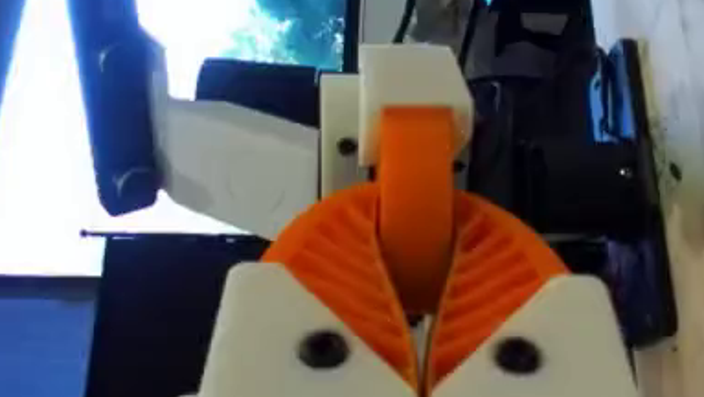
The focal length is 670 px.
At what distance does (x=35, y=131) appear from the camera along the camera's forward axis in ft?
8.429

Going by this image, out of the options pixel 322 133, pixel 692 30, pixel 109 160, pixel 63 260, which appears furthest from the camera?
pixel 63 260

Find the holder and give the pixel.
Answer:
[407, 87]

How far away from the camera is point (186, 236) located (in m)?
2.042

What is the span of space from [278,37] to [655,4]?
102.57 inches

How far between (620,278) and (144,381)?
171.1cm

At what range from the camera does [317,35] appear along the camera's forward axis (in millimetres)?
2890

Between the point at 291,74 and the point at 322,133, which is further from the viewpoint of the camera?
the point at 291,74

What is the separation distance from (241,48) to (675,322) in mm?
2698

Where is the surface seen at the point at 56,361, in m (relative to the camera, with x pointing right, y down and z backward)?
(-0.918, 0.506, -2.210)

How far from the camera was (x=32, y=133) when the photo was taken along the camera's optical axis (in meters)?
2.566

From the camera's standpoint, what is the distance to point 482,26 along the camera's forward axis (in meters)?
2.061

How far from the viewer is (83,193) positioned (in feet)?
8.128

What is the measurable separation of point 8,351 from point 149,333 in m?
0.591

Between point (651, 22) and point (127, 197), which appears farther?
point (651, 22)

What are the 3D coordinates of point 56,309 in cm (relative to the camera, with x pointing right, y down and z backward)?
(-94.7, 35.6, -227.4)

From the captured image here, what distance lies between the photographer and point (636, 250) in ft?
1.324

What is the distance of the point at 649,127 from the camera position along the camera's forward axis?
411mm
